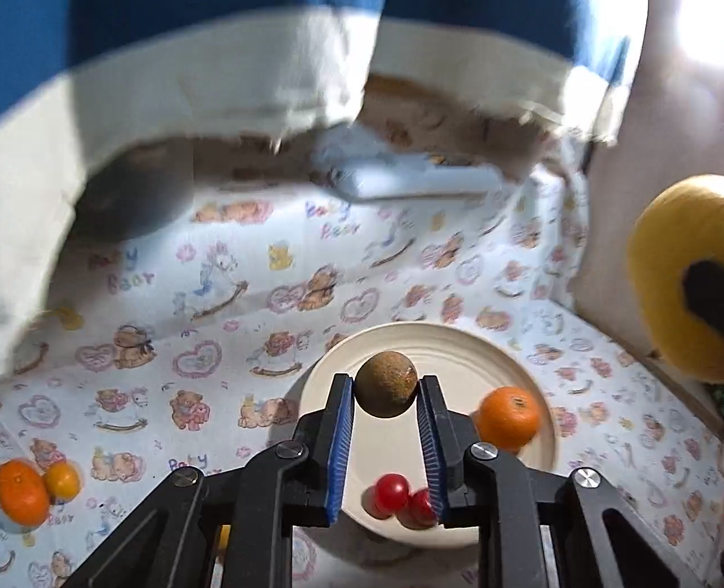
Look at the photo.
- What's the depth to pixel column 352, row 259? Measure in inches.
- ~9.5 in.
- What's the depth to pixel column 634, row 448? Measure in inches.
- ~9.4 in.
- What's the depth to pixel column 282, row 347? Measure in inches.
- ~10.1 in.
